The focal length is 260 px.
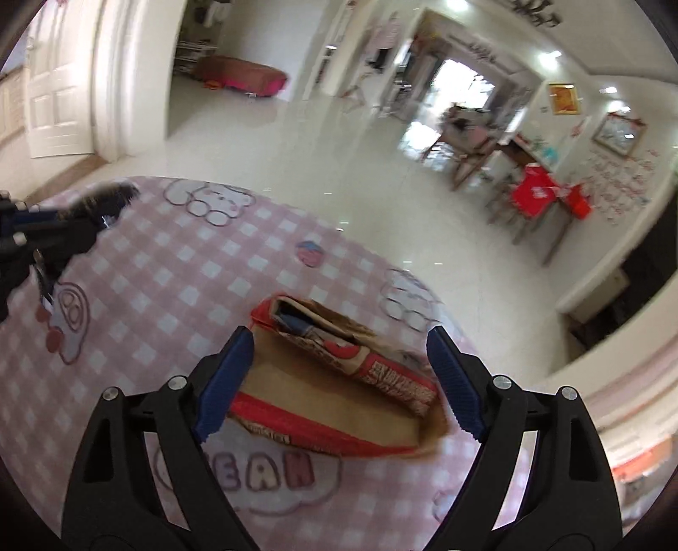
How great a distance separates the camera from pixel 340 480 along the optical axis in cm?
11.1

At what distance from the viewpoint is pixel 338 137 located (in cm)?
225.5

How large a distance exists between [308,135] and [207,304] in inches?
87.85

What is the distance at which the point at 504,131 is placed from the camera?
316.6cm

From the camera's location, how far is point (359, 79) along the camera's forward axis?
3.25 meters

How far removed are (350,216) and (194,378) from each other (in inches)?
58.07

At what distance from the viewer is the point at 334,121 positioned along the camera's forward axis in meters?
2.56

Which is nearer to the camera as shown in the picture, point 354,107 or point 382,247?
point 382,247

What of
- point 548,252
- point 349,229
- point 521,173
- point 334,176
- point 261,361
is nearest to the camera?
point 261,361

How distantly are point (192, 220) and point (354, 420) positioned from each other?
0.612ft

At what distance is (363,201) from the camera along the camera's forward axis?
65.87 inches

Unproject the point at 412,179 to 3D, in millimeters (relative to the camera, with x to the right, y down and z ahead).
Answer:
(646, -755, 2233)

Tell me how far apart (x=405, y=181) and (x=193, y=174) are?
5.438 ft

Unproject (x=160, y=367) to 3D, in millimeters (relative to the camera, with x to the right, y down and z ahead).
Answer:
(-105, 61, 115)

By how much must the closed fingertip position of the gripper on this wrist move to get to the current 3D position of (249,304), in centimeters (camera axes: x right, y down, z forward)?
(-6.2, -0.8, 3.6)

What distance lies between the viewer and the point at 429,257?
1.54m

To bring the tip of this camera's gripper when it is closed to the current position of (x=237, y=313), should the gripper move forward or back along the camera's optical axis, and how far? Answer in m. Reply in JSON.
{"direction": "forward", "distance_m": 0.029}

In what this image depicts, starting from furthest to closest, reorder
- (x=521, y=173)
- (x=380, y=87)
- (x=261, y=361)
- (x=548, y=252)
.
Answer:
(x=380, y=87) > (x=521, y=173) > (x=548, y=252) > (x=261, y=361)

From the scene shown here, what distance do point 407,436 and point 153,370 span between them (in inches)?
5.72

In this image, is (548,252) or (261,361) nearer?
(261,361)

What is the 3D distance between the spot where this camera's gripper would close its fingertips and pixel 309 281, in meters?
0.08

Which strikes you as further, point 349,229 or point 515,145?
point 515,145

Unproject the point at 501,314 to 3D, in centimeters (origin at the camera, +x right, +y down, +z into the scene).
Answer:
(104.5, 34.2, 146.0)

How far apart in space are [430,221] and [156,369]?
6.303 feet

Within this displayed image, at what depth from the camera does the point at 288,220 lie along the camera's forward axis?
23.1cm

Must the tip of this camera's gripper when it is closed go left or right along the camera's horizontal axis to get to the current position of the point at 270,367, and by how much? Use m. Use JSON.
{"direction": "left", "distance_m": 0.036}

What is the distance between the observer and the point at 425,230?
1.73m
